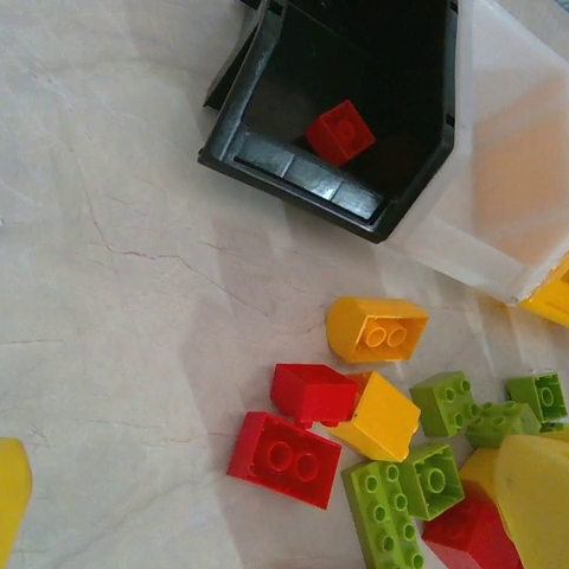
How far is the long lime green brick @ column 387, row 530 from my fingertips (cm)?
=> 19.6
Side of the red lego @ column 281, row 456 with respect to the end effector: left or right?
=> right
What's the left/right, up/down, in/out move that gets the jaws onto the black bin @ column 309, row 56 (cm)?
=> 3.7 to the right / 7.5 up / 29.3 forward
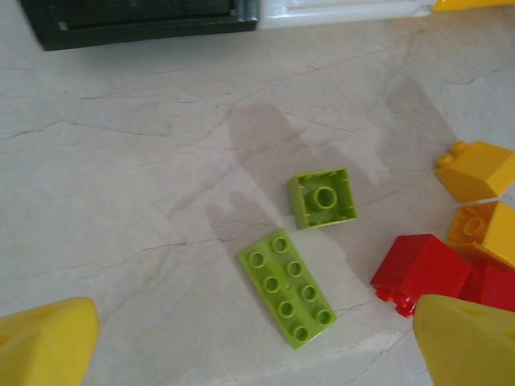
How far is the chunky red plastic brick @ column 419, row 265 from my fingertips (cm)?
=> 12.3
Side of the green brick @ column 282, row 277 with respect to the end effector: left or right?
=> right
